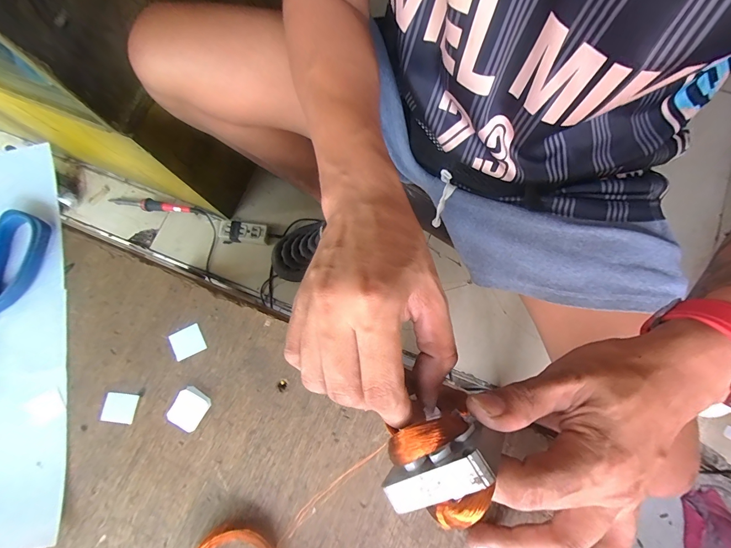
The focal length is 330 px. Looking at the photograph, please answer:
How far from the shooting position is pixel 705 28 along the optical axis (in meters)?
0.170

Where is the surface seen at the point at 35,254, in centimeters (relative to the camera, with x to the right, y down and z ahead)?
(-24.5, -1.4, 24.3)

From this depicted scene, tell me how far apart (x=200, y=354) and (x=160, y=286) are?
0.061 meters

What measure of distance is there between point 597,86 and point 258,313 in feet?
0.909

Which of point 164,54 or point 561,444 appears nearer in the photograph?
point 561,444

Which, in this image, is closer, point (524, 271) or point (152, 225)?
point (524, 271)

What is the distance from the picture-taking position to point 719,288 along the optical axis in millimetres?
207

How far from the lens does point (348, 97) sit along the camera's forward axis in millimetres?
241

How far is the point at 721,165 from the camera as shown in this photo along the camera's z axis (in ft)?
2.561

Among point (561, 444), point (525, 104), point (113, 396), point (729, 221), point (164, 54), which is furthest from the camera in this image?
point (729, 221)

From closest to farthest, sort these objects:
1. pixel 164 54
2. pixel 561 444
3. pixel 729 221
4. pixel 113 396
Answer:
pixel 561 444 < pixel 113 396 < pixel 164 54 < pixel 729 221

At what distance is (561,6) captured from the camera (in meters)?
0.198

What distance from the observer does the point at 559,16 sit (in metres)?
0.202

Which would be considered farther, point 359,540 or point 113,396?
point 113,396

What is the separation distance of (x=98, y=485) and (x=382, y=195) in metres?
0.267

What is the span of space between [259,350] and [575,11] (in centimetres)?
29.3

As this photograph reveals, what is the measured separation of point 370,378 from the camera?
0.512ft

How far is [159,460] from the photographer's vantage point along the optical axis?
219mm

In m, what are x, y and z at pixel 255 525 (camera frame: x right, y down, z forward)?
(-0.070, 0.160, 0.207)

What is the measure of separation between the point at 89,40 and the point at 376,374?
0.492 m

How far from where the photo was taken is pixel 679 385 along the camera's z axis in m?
0.176

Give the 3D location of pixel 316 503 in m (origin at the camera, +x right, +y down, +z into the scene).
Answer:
(-0.032, 0.147, 0.210)

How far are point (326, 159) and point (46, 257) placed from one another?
8.81 inches
